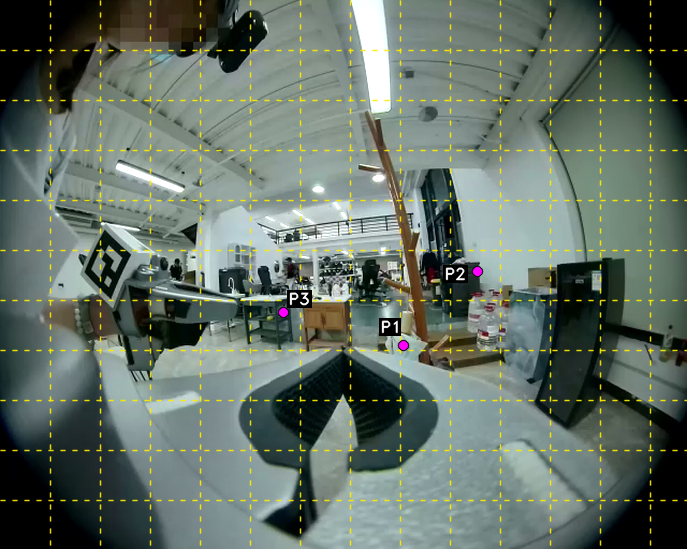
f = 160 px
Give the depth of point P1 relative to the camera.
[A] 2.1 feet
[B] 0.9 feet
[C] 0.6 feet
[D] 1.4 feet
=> [D]
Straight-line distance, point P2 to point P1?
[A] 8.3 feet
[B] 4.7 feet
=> [A]
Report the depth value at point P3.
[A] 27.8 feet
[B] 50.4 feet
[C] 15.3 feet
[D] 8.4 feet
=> [D]
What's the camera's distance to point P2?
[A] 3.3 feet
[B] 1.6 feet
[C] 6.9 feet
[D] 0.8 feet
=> [C]
